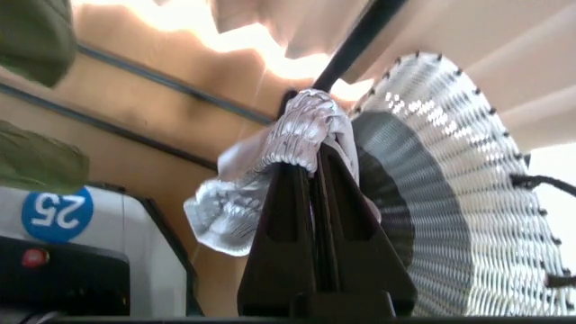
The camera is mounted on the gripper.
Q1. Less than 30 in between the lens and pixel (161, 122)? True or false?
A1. True

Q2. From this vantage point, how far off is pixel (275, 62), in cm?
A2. Roughly 70.5 cm

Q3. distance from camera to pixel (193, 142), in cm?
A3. Roughly 65.9 cm

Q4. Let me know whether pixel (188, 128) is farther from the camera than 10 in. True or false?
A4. True

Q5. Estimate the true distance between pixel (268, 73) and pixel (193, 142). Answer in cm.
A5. Roughly 24.3 cm

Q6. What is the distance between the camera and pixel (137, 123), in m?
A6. Roughly 0.637 m

